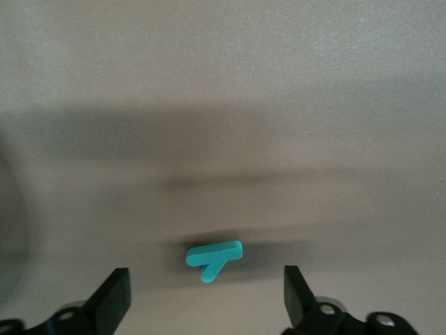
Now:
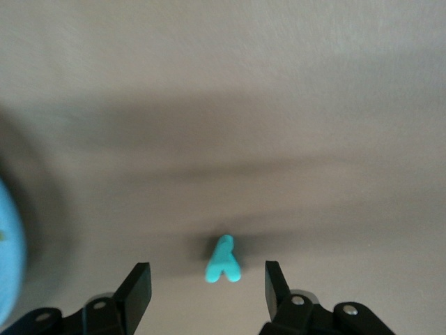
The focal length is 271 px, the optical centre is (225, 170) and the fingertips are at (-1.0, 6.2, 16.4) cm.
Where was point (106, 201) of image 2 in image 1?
[81, 209]
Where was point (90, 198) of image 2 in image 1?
[61, 206]
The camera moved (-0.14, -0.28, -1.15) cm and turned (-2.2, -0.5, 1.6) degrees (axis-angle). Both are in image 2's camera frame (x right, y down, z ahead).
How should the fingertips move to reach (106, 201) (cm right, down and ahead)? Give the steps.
Match in image 1: (81, 209)
Lens distortion: too large to triangulate
Depth ~ 17.1 cm
Right of the camera = (x - centre x) * depth / focal length = (106 - 225) * 17.1 / 271 = -7.5 cm
Down from the camera = (y - centre y) * depth / focal length = (201 - 170) * 17.1 / 271 = 2.0 cm
Offset = (right, down, depth) - fingertips = (-7.5, 2.0, 17.1) - (-1.0, 6.2, 16.4) = (-6.5, -4.2, 0.7) cm
Would closing now pinch that exact spot? no
